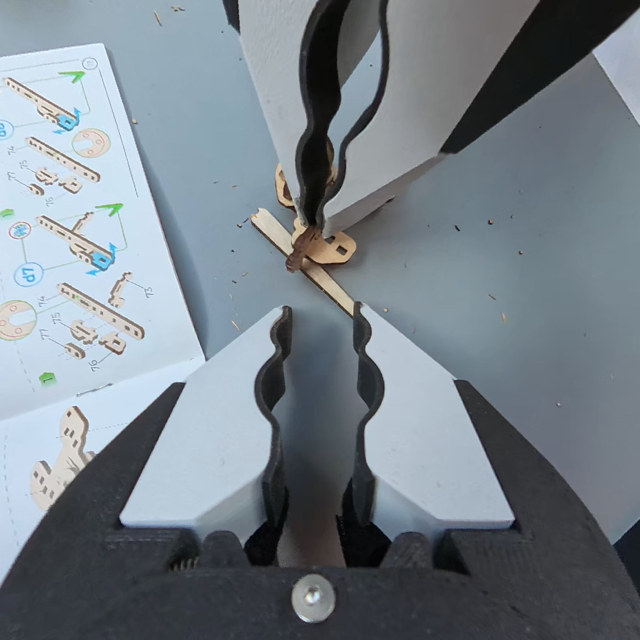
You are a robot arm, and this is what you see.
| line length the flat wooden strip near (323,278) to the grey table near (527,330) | 99 mm |
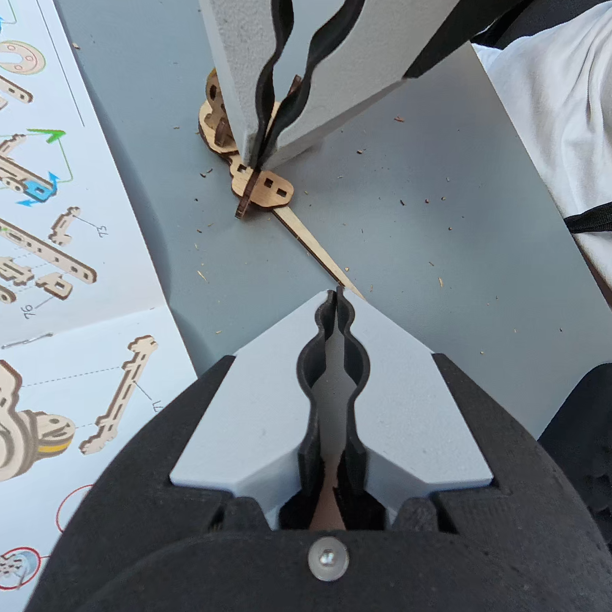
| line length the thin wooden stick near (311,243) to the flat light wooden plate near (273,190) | 28 mm |
